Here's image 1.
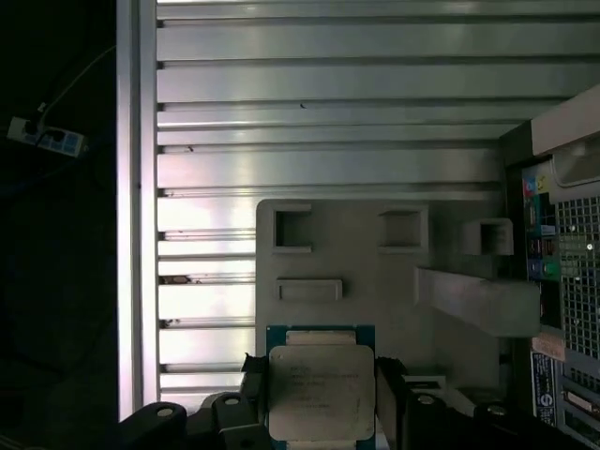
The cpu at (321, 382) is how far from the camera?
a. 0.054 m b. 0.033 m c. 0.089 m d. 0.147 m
d.
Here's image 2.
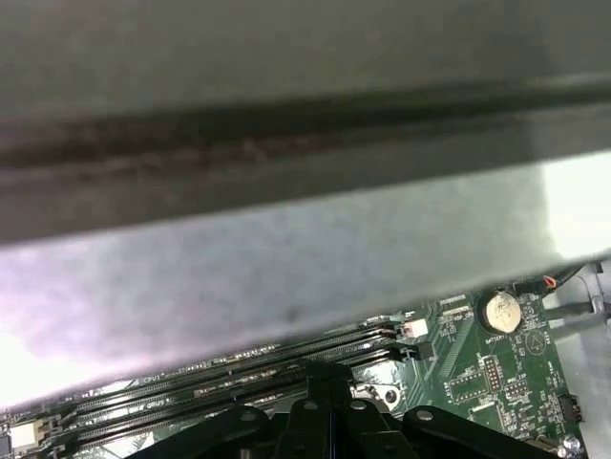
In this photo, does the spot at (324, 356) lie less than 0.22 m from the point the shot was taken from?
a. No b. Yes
b.
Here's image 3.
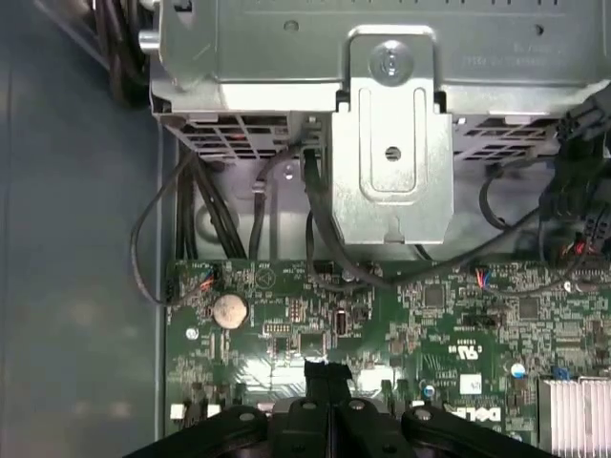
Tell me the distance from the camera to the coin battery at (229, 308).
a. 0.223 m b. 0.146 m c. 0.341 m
a.
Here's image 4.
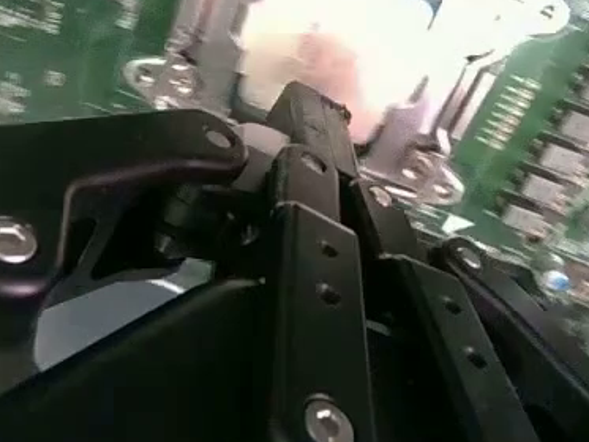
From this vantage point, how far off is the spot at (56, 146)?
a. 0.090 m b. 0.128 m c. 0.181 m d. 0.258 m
a.
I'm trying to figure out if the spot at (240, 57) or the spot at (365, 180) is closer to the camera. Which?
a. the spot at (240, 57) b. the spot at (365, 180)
b.
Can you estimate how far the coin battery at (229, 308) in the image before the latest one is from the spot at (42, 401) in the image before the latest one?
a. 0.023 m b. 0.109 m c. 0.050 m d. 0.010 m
b.
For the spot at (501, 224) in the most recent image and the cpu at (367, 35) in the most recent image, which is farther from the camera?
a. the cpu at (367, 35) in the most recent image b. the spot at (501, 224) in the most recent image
b.
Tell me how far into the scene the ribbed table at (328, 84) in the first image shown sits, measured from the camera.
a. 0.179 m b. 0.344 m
b.
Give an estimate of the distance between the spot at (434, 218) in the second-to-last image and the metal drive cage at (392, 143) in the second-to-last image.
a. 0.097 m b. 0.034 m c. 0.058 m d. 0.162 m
b.
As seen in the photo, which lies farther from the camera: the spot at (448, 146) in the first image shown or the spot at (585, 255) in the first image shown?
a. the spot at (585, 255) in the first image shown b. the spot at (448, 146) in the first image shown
b.
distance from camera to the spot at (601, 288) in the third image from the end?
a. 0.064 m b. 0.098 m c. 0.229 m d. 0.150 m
c.
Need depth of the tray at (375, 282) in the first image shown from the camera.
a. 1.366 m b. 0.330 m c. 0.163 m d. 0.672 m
b.
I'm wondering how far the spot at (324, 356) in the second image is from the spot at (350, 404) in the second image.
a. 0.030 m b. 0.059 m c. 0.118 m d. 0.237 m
b.
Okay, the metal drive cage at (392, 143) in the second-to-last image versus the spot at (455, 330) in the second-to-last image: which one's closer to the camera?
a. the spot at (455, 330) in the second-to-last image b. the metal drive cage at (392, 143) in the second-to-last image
b.
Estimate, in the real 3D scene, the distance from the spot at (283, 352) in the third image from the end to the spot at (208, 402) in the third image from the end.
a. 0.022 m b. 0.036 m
b.
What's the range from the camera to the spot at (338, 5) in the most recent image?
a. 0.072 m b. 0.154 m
b.
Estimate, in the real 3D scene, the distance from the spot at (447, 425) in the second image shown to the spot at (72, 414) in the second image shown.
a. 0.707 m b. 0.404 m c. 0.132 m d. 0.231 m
c.
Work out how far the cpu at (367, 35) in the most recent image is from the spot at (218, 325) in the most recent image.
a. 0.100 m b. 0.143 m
a.
